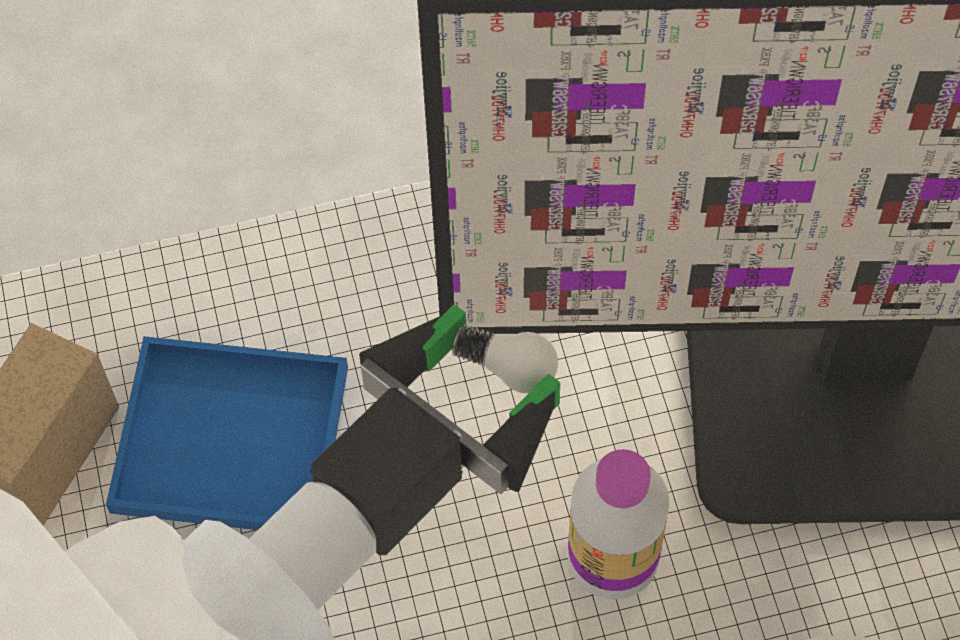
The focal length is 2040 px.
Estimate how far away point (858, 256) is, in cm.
110.7
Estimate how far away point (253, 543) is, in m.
0.869
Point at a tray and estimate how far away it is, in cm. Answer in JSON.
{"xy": [223, 431], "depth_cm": 127.1}
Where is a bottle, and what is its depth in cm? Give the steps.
Location: (617, 525)
Endpoints: (570, 519), (664, 529)
Size in pixels = √((664 − 570)² + (529 − 519)²) = 95 px
Physical size ≈ 5.3 cm
Distance = focal length × physical size ÷ size in pixels = 2040 × 5.3 ÷ 95 = 113.8 cm
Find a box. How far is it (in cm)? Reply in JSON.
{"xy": [49, 416], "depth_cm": 119.4}
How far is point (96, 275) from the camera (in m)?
1.326
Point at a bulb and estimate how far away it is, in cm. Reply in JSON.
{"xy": [508, 355], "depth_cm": 95.1}
